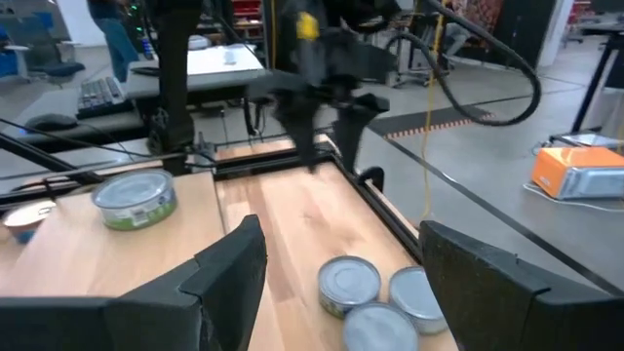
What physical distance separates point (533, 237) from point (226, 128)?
2.545 meters

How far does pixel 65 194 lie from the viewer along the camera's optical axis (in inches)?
26.44

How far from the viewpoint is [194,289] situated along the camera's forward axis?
6.0 cm

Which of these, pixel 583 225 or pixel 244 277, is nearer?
pixel 244 277

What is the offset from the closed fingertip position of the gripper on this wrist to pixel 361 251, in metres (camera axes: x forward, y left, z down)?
(0.413, -0.063, 0.101)

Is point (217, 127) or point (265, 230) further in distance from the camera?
point (217, 127)

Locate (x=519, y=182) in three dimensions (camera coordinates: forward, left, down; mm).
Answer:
(2350, -1516, 32)

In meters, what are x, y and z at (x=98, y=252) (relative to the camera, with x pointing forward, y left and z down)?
(0.322, 0.223, 0.075)

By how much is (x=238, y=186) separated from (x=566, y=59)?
7.056 m

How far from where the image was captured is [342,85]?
356mm

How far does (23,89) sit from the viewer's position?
411.3cm

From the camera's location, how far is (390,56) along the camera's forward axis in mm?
324

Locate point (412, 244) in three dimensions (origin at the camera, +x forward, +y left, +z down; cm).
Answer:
(51.4, -15.7, 10.7)

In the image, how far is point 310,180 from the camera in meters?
0.731

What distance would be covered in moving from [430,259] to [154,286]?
7.6cm

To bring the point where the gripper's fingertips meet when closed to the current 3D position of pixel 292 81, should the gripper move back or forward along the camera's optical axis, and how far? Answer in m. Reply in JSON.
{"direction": "forward", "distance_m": 0.195}

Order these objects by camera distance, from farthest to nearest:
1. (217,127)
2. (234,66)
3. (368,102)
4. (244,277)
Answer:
1. (217,127)
2. (234,66)
3. (368,102)
4. (244,277)

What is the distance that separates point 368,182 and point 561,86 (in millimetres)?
5329

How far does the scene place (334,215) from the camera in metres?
0.610

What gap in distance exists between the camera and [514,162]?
2.631 metres

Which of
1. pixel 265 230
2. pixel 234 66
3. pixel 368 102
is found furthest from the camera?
pixel 234 66

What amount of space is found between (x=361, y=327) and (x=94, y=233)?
1.048 feet

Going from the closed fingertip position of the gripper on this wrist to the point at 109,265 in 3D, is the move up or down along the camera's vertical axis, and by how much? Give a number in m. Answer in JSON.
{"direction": "down", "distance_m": 0.066}

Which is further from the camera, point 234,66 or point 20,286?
point 234,66

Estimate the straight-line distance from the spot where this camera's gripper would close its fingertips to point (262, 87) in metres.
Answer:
0.240

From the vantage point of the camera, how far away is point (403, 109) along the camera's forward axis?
3937 mm

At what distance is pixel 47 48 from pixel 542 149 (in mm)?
5988
